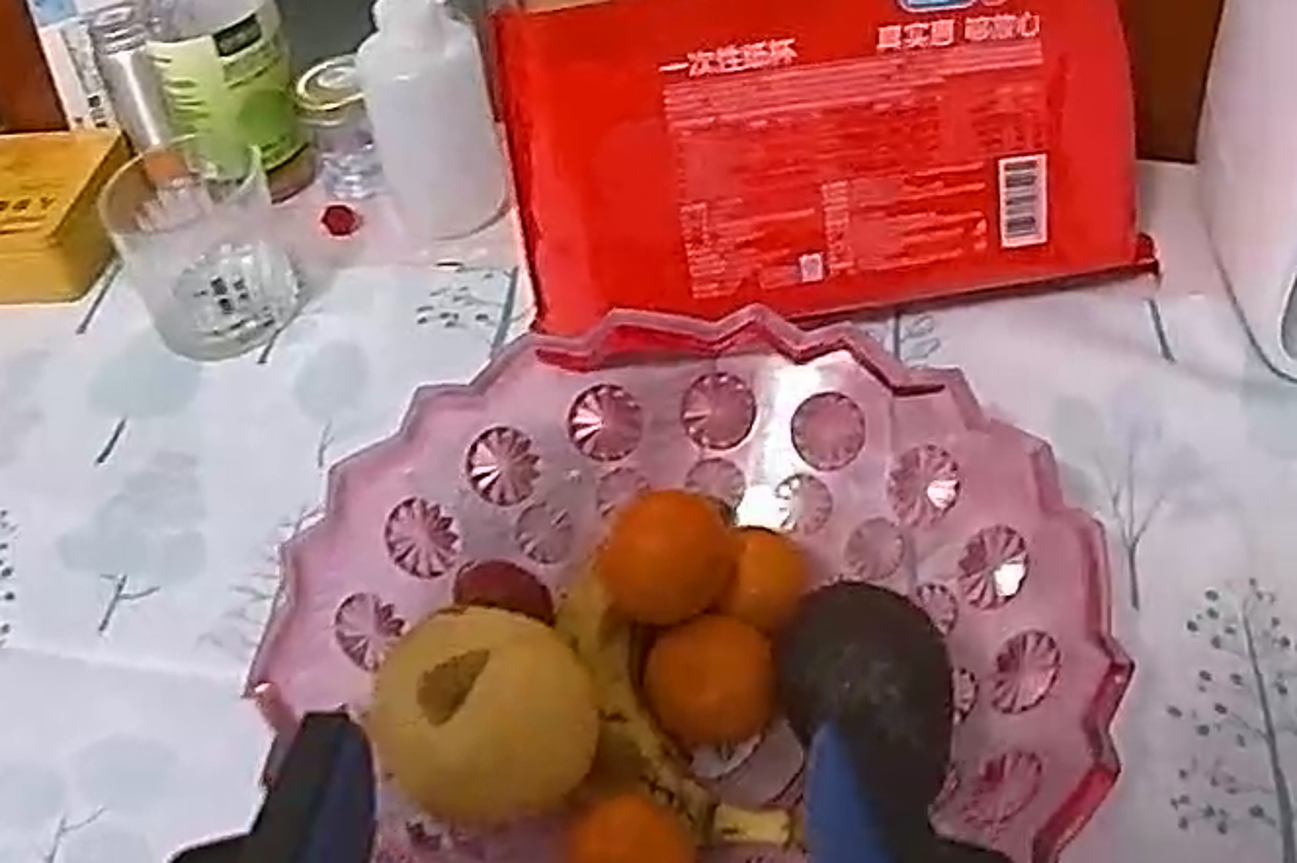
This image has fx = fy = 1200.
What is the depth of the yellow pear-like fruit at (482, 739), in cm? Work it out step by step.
Real size ~ 6.6 cm
Edge pixels: (482, 608), (482, 824)
Apparent size = 824 - 608 = 216 px
Depth = focal length * real size / apparent size = 1200 * 6.6 / 216 = 36.7 cm
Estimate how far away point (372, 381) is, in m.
0.551
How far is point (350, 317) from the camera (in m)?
0.583
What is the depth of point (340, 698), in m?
0.380
